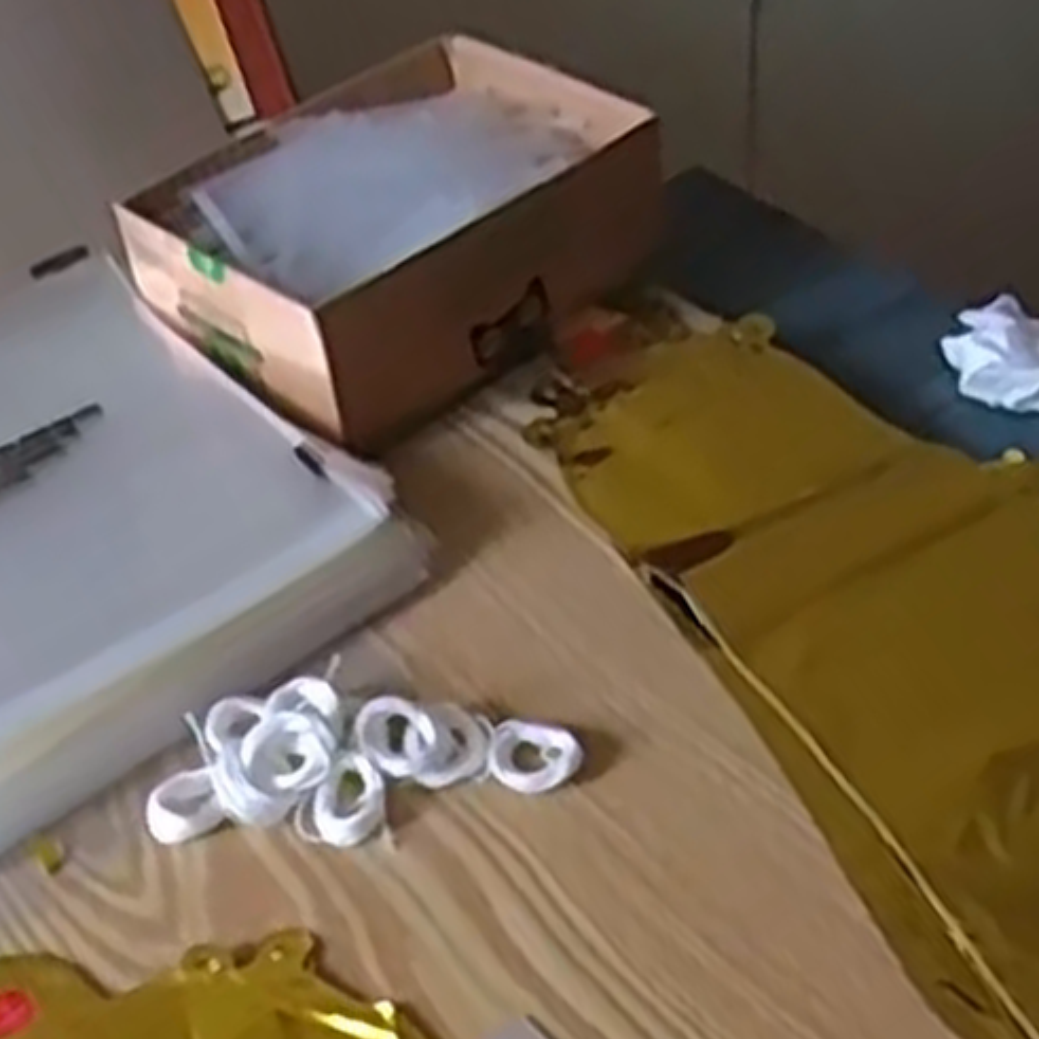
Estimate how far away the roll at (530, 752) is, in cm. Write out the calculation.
Opposite edges: (487, 756), (585, 756)
Actual span: about 3.0 cm
Span in the image = 585 - 487 = 98 px
Focal length: about 1660 px
Distance = focal length * actual span / span in the image = 1660 * 3.0 / 98 = 50.8 cm
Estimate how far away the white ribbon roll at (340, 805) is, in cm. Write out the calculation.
Opposite edges: (344, 751), (344, 848)
Actual span: about 2.9 cm
Span in the image = 848 - 751 = 97 px
Distance = focal length * actual span / span in the image = 1660 * 2.9 / 97 = 49.6 cm
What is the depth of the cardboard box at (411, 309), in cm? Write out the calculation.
Opposite edges: (206, 353), (650, 107)
Actual span: about 20.3 cm
Span in the image = sqrt((650 - 206)^2 + (353 - 107)^2) = 508 px
Distance = focal length * actual span / span in the image = 1660 * 20.3 / 508 = 66.3 cm
